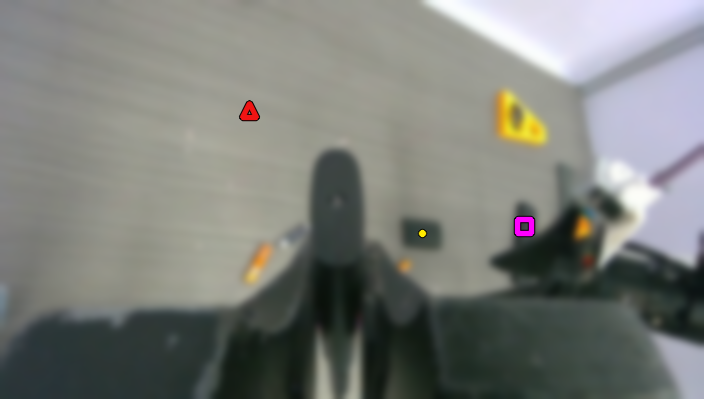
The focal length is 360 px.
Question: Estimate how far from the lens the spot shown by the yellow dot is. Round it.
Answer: 20 inches

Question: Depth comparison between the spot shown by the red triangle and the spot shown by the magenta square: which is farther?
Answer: the spot shown by the magenta square

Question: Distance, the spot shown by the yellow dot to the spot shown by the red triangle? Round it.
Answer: 11 inches

